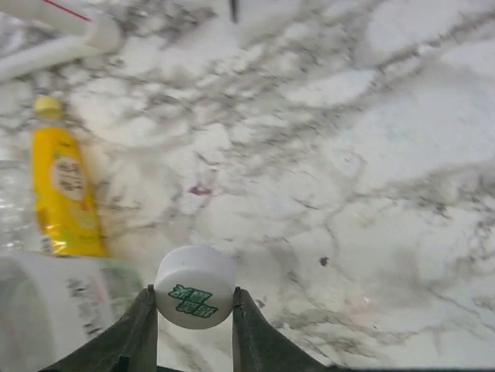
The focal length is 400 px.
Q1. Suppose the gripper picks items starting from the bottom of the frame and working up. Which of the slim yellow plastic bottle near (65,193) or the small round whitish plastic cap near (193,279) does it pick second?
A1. The slim yellow plastic bottle.

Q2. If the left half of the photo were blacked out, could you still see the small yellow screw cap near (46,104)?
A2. No.

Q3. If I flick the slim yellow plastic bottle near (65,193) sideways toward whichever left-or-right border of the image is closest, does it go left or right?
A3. Left.

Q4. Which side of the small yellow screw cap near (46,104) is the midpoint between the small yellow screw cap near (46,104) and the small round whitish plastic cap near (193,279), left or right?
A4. Right.

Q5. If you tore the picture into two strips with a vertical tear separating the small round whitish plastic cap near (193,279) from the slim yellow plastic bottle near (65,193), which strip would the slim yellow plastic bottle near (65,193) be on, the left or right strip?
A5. Left.

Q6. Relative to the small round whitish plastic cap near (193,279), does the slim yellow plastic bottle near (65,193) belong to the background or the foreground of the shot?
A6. The background.

